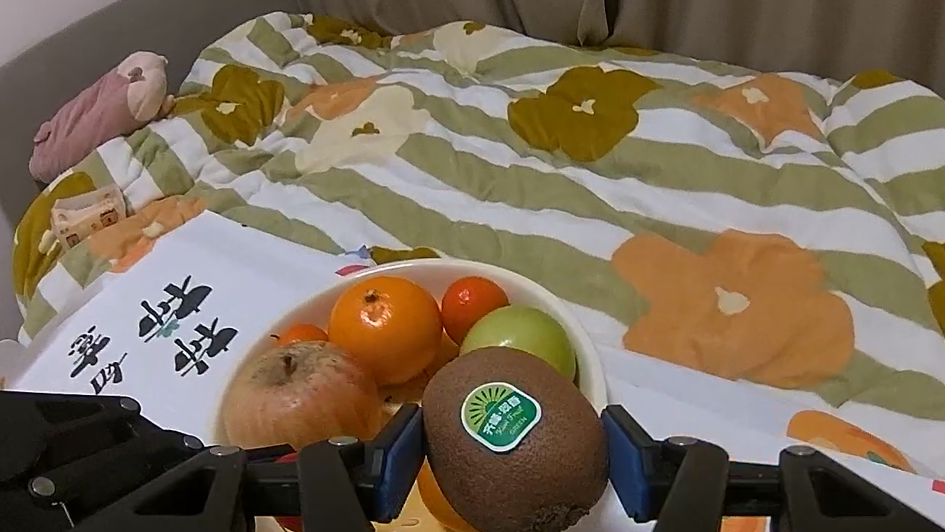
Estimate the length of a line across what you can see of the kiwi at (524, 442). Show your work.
Actual size ~ 4.4 cm
Endpoints: (428, 452), (604, 434)
Apparent size = sqrt((604 - 428)**2 + (452 - 434)**2) = 177 px
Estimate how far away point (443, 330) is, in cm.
29.5
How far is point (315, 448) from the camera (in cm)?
9.5
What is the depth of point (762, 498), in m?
0.09
